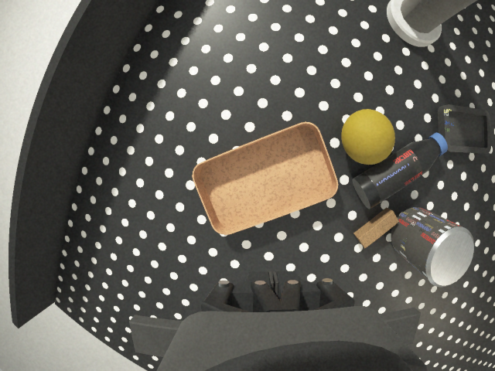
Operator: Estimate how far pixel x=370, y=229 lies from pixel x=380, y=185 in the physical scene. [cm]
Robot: 6.5 cm
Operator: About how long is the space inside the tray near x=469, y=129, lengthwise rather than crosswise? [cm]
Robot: 8.7 cm
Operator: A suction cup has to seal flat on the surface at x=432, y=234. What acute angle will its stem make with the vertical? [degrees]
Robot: 90 degrees
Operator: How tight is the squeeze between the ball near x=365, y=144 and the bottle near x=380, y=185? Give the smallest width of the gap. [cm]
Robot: 0.5 cm
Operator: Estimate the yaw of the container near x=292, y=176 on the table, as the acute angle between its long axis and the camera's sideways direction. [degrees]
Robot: 22 degrees
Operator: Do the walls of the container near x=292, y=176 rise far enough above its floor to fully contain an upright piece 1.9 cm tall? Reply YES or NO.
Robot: YES
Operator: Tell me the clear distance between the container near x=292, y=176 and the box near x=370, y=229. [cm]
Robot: 7.0 cm
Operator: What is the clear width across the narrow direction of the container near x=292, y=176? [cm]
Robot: 9.3 cm
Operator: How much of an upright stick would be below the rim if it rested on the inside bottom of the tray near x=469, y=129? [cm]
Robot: 0.8 cm
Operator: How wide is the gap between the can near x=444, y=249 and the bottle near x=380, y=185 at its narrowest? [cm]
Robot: 4.0 cm
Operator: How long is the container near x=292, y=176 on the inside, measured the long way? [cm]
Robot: 16.1 cm
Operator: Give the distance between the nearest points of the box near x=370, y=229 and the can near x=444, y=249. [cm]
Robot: 0.5 cm
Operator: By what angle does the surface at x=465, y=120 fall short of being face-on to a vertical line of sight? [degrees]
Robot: 0 degrees
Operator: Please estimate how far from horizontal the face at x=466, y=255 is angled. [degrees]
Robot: 0 degrees
